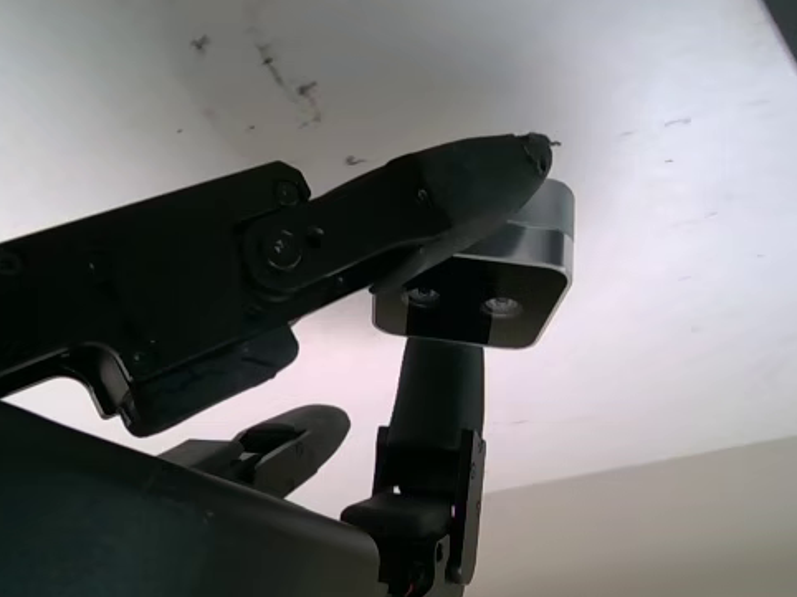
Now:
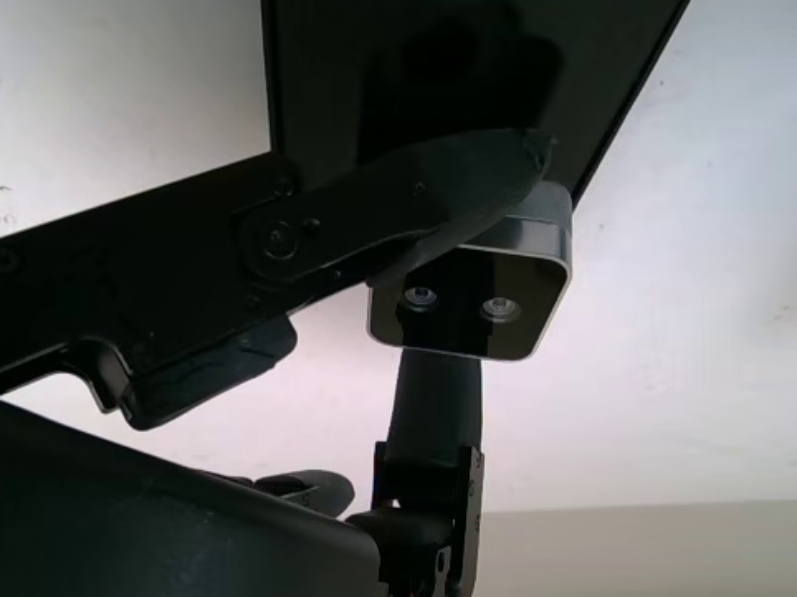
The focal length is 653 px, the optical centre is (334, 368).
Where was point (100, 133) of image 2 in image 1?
[490, 45]
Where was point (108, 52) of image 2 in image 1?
out of view
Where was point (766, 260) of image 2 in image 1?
out of view
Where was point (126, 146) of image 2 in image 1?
[521, 54]
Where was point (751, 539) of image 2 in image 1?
out of view
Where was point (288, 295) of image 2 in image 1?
on the gripper
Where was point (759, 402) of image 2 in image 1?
out of view
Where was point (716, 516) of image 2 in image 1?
out of view
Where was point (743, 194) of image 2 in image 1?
out of view
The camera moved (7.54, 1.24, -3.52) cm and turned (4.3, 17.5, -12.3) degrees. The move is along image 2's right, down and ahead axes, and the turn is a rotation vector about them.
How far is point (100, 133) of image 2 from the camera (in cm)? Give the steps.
In image 1: (490, 45)
Lens distortion: small
Corrected for the turn = (490, 45) rotated by (-4.3, -17.5, 12.3) degrees = (343, 132)
Disparity in x = 343 - 100 = 243 px
Pixels from centre = 343 - 334 = 9 px
Depth = (focal length · move right - pixels from centre · move ahead) / disparity = (653 · 7.54 - 9 · (-3.52)) / 243 = (4923.62 - (-31.68)) / 243 = 4955.3 / 243 = 20.4 cm
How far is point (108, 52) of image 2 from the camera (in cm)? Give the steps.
In image 1: out of view, so can't triangulate
Depth by eye ≈ 17.6 cm
